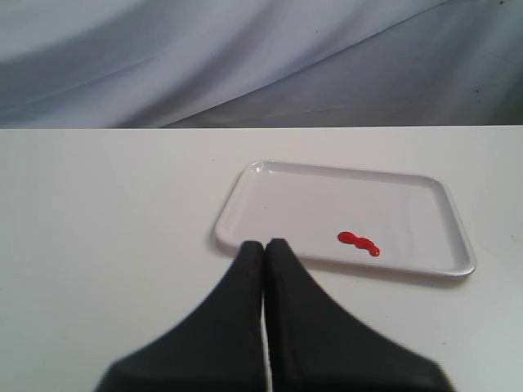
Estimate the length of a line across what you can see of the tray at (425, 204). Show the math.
Actual size ≈ 26.7 cm
Opposite edges: (228, 197), (463, 231)
Apparent size = √((463 − 228)² + (231 − 197)²) = 237 px
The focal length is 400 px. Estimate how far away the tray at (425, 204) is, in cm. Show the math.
Distance from the camera = focal length × actual size / apparent size = 400 × 26.7 / 237 = 45.1 cm
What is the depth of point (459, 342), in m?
0.325
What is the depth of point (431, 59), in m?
1.146
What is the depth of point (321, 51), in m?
1.061
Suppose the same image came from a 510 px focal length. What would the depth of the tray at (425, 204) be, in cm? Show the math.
Distance from the camera = focal length × actual size / apparent size = 510 × 26.7 / 237 = 57.5 cm
